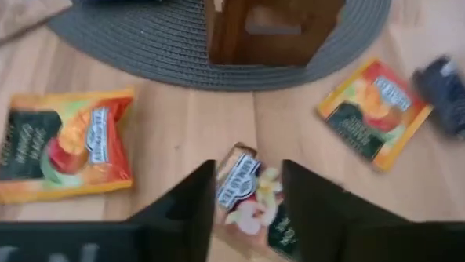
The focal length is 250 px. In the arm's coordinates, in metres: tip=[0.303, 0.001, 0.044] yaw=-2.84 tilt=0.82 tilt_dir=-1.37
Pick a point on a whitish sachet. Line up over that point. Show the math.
Whitish sachet: at (248, 197)
Spot straight below the gripper: (234, 197)
Gap right in the picture ≈ 0.009 m
Gap up in the picture ≈ 0.000 m
Picture right, in the arm's axes = (cos(yaw), sin(yaw)) = (cos(-2.84), sin(-2.84)) = (-0.955, -0.297)
Picture up, in the arm's axes = (-sin(yaw), cos(yaw)) = (0.297, -0.955)
Move = gap right · picture right + gap up · picture up = 0.009 · (-0.955, -0.297) + 0.000 · (0.297, -0.955) = (-0.009, -0.003) m
New position = tip + move = (0.303, 0.001) + (-0.009, -0.003) = (0.294, -0.002) m
Length of the move = √((-0.009)² + (-0.003)²) = 0.009 m
Lined up before moving (within 0.02 m)? 0.009 < 0.02, so yes
